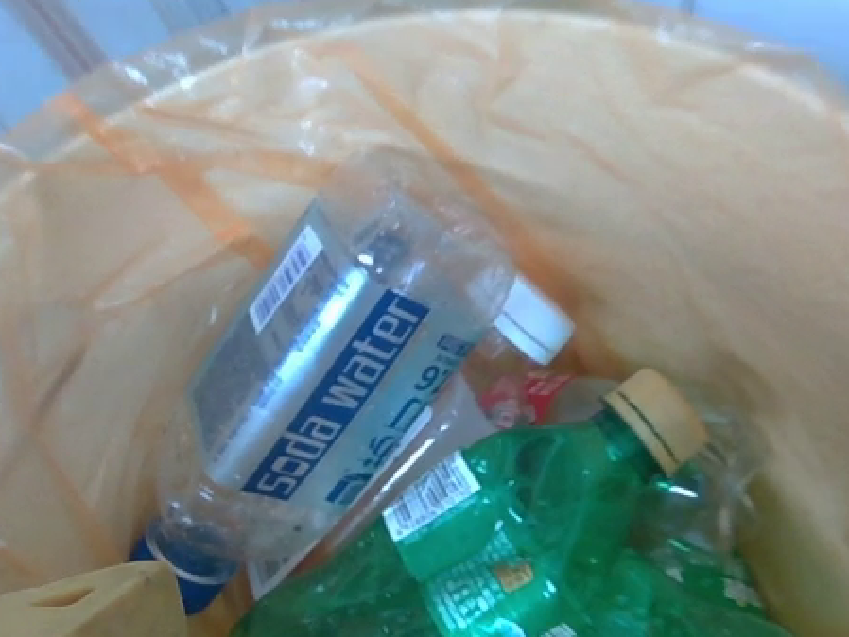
Which way, rightward or leftward in the camera's view, must the yellow cap at 649,401 be slid to knock into the green bottle at 481,575? -> Leftward.
Suppose the image is a map with north at the top. Is the green bottle at 481,575 north of the yellow cap at 649,401? -> No.
To put a marker next to the yellow cap at 649,401 on the side farthest from the green bottle at 481,575, should it go on the right or left of the yellow cap at 649,401 in the photo? -> Right.
